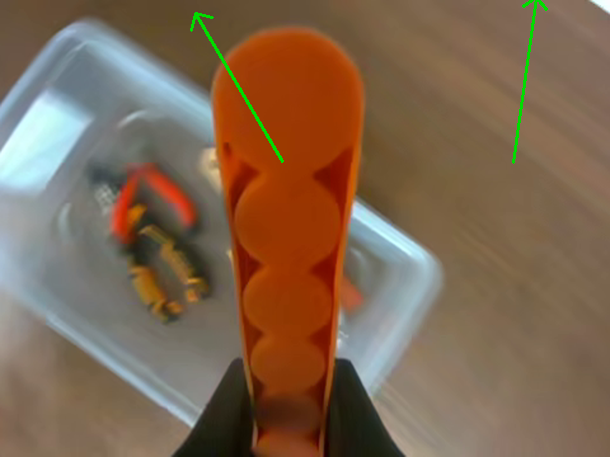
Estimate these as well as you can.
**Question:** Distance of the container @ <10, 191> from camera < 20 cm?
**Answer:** no

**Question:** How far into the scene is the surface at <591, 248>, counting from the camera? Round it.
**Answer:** approx. 37 cm

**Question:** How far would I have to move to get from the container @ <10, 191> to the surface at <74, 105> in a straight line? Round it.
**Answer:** approx. 9 cm

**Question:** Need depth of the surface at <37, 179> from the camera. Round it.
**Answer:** approx. 34 cm

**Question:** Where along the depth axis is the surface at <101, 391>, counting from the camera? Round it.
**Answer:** approx. 37 cm

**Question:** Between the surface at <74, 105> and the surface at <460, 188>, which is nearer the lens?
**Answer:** the surface at <74, 105>

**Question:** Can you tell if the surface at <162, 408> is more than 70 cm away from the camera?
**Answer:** no

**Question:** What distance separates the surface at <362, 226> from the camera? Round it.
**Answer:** approx. 37 cm

